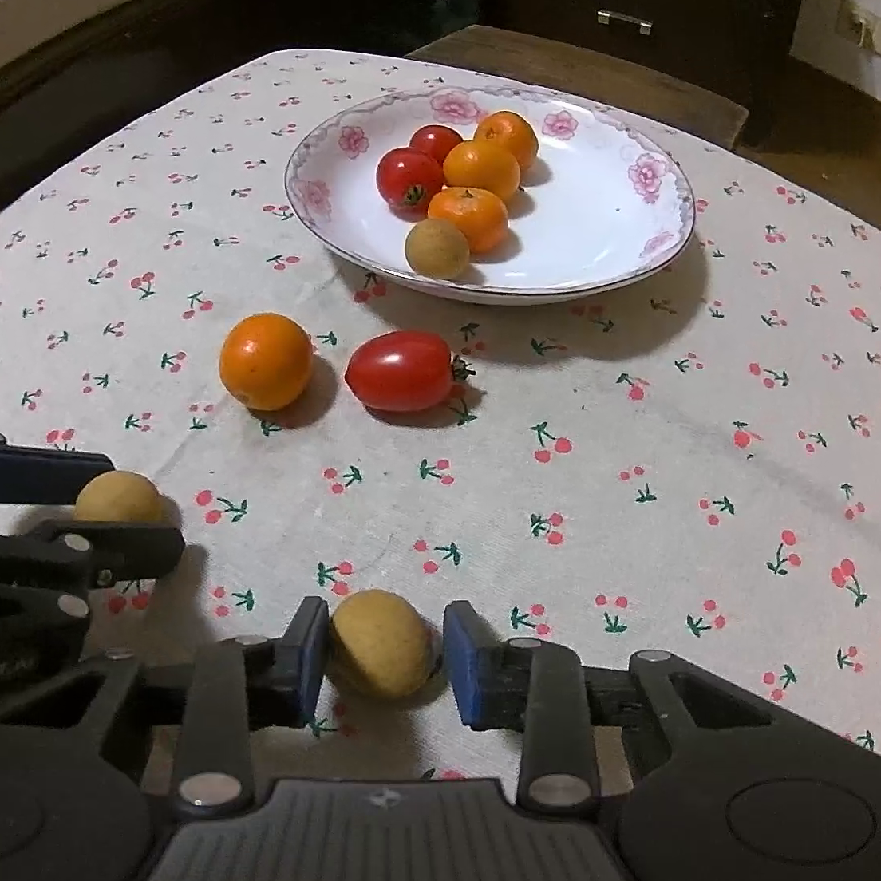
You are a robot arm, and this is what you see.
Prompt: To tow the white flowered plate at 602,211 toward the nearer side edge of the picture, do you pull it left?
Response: no

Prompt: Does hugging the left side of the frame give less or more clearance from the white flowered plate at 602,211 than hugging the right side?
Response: more

